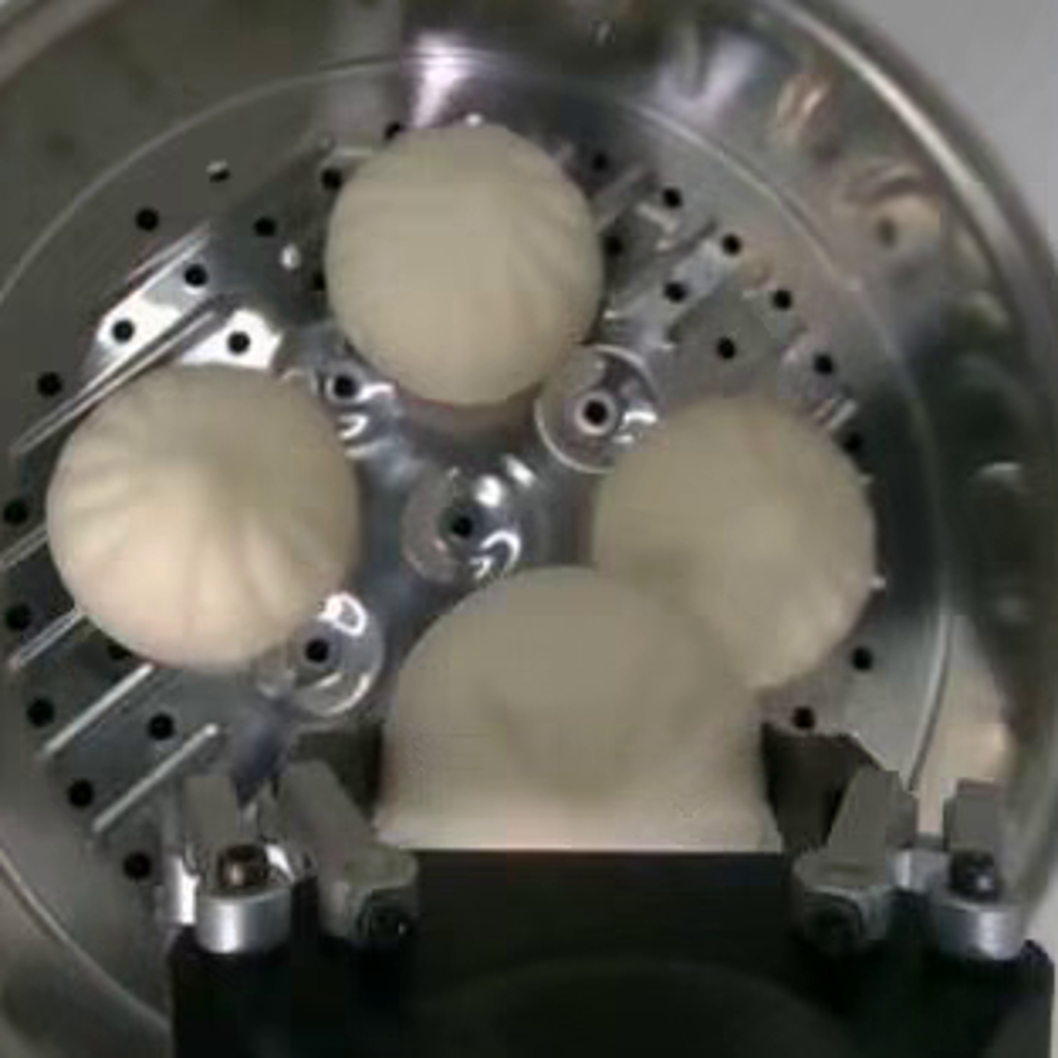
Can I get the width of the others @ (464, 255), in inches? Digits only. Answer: 2.8
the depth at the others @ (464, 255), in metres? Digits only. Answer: 0.276
